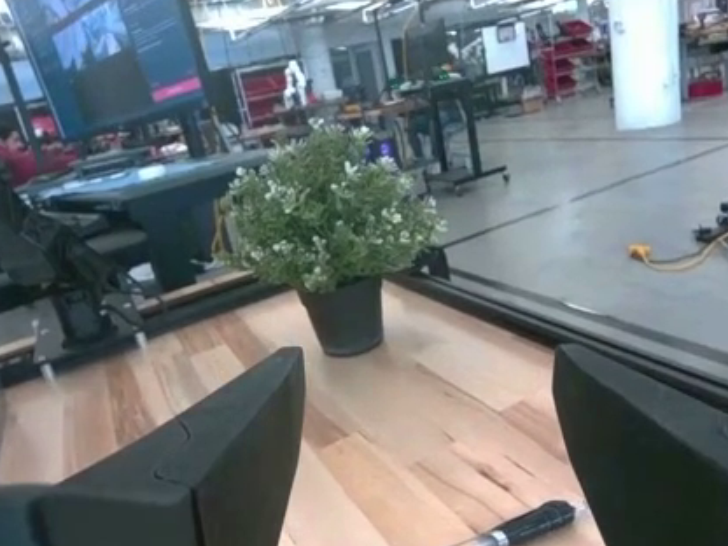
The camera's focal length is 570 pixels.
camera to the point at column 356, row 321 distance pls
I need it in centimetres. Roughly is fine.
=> 55 centimetres
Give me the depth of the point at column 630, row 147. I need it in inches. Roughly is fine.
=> 202 inches
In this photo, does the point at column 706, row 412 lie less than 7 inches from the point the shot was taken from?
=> yes
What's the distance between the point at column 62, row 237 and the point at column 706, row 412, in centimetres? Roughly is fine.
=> 71 centimetres
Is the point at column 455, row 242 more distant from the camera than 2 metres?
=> yes
